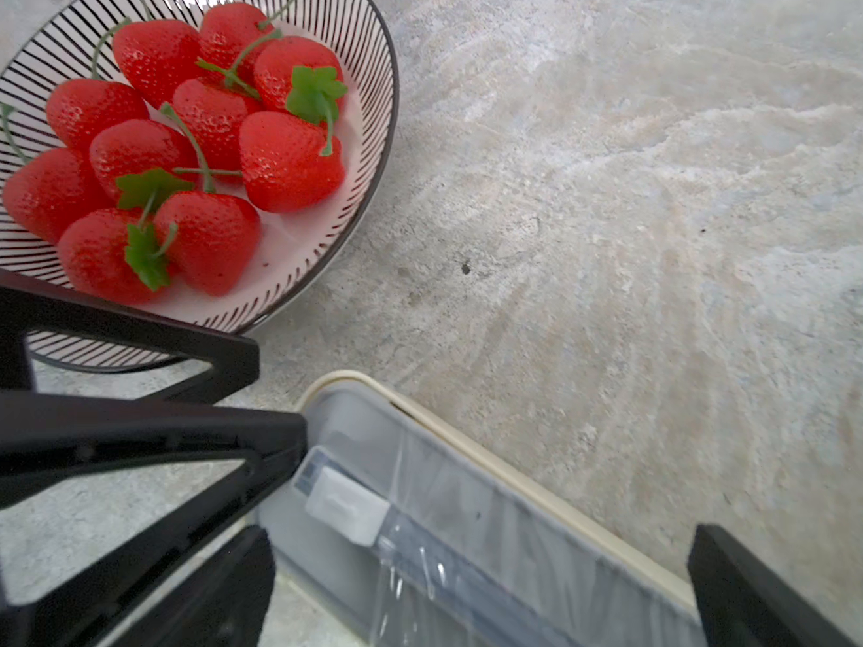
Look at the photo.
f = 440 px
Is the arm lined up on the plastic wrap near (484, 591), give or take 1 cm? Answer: no
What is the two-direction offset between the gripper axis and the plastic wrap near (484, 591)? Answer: 0.2 cm to the left; 2.4 cm down
